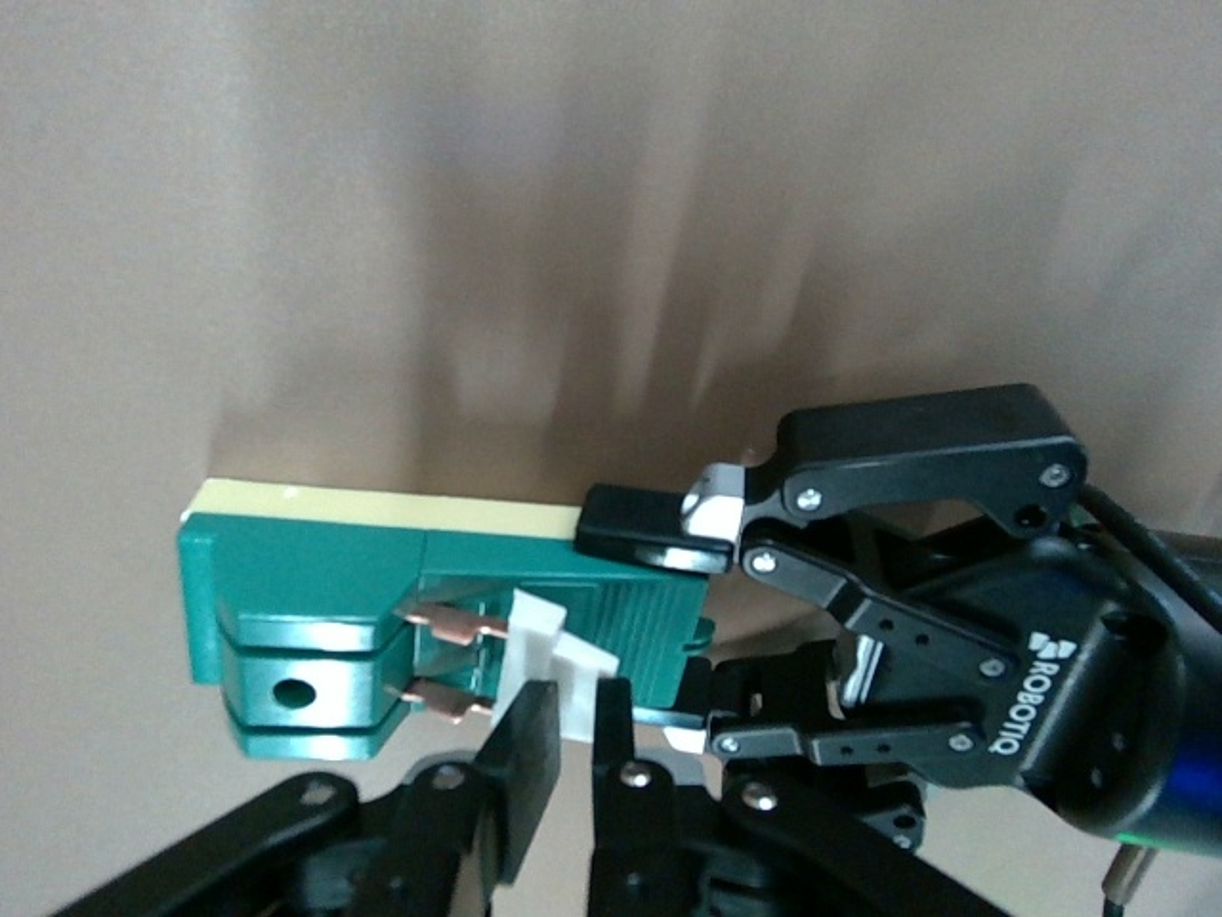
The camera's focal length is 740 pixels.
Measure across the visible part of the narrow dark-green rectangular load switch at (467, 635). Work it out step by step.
Physical size: about 11.5 cm
Edges: (185, 613), (692, 654)
Apparent size = sqrt((692 - 185)^2 + (654 - 613)^2) = 509 px
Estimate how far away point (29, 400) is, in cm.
15.9
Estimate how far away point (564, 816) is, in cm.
25.0
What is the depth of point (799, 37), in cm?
14.5
